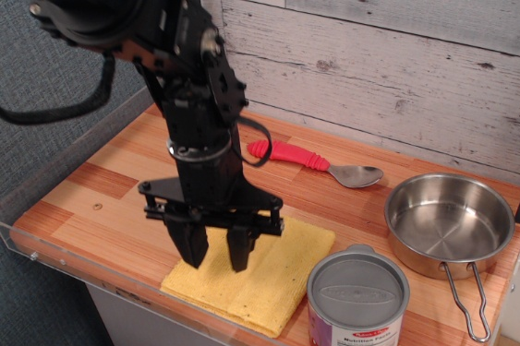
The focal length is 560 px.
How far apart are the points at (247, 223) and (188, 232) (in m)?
0.051
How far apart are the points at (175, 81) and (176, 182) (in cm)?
7.5
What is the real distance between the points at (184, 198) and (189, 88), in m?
0.080
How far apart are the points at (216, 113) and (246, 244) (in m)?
0.099
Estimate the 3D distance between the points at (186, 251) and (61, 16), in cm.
20.7
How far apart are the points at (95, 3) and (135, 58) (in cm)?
6.7
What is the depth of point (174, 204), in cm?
39.6
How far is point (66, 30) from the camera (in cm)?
25.4
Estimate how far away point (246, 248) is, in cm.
39.6
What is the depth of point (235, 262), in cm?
41.1
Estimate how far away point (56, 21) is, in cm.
25.4
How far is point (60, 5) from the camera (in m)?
0.228
